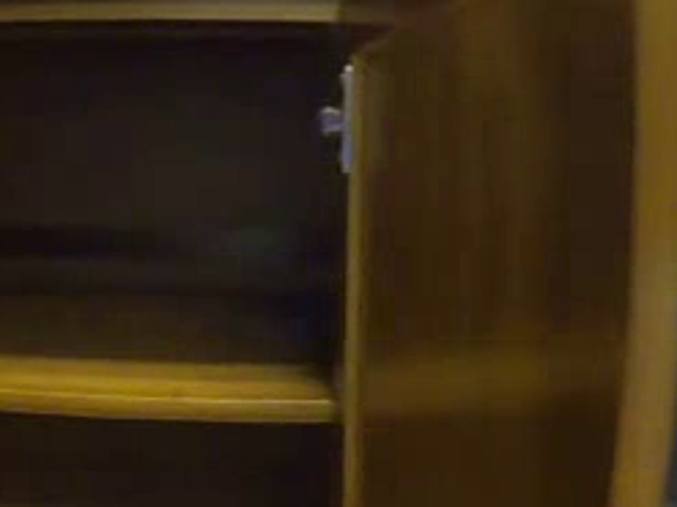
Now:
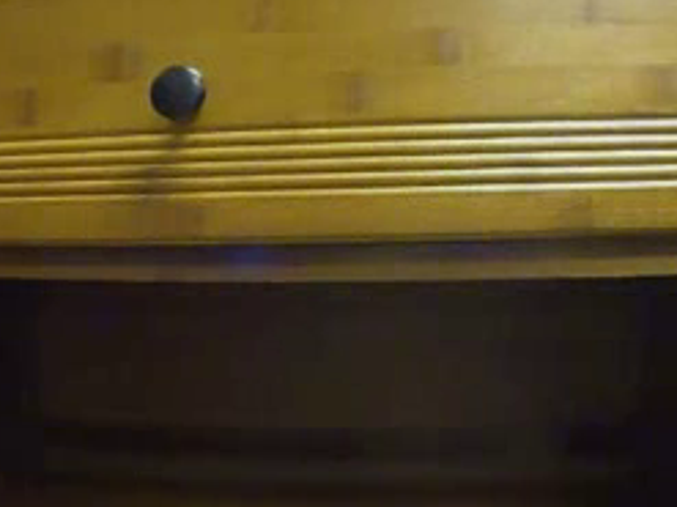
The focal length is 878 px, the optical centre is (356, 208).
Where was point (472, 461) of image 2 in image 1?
[175, 266]
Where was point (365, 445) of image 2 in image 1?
[73, 247]
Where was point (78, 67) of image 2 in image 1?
out of view
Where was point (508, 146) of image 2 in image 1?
out of view
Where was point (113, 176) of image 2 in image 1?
out of view
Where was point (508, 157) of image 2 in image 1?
out of view
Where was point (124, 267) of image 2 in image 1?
out of view
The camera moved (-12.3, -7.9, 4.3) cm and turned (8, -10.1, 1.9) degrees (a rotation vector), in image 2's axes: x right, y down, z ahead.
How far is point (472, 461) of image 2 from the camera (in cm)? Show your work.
Match in image 1: (175, 266)
Lens distortion: too large to triangulate
Estimated depth: about 73.9 cm
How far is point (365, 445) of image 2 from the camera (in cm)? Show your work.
Match in image 1: (73, 247)
Lens distortion: too large to triangulate
Estimated depth: about 74.5 cm
